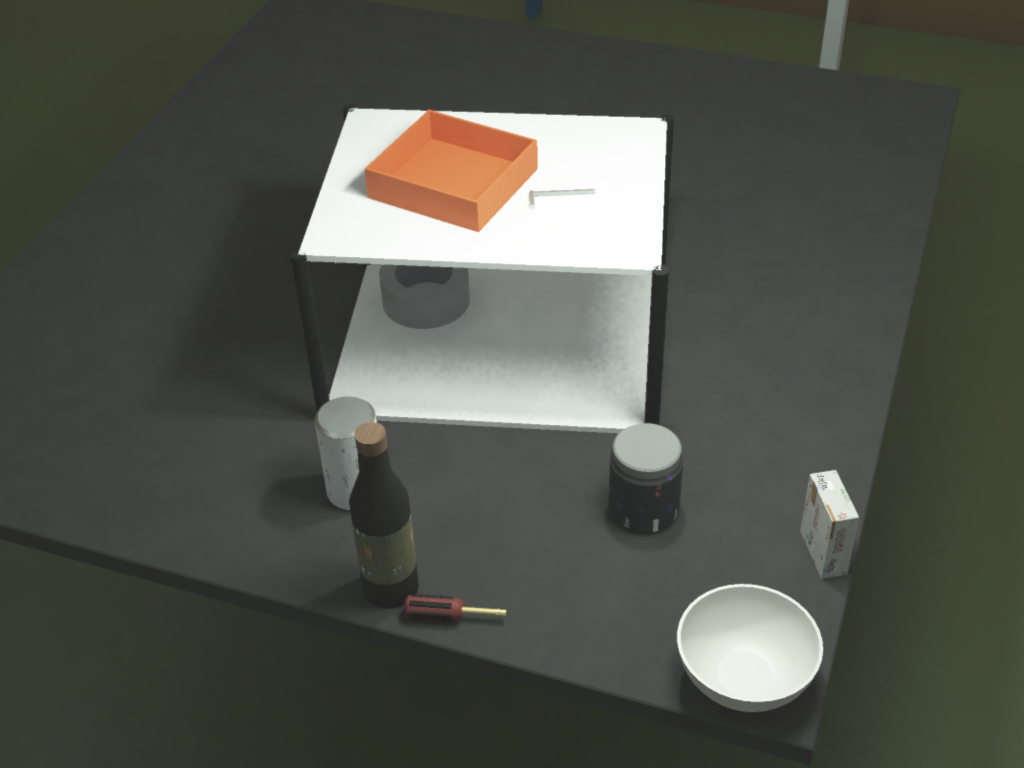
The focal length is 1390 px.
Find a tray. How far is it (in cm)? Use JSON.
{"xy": [452, 170], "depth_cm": 161.8}
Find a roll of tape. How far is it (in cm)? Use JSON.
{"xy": [424, 302], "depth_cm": 175.4}
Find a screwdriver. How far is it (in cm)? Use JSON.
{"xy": [441, 608], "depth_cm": 143.5}
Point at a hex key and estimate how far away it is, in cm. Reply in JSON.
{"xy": [557, 193], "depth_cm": 157.6}
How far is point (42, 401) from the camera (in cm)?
171.5
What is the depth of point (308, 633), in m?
2.252
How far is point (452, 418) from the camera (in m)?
1.661
